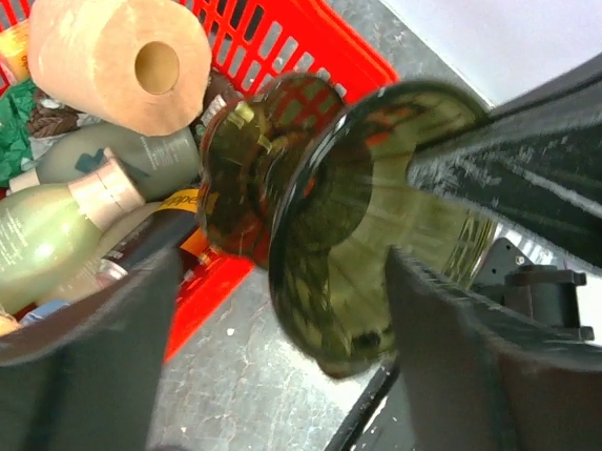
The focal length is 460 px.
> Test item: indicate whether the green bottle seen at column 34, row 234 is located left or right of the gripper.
Left.
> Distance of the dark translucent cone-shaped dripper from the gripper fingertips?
59 mm.
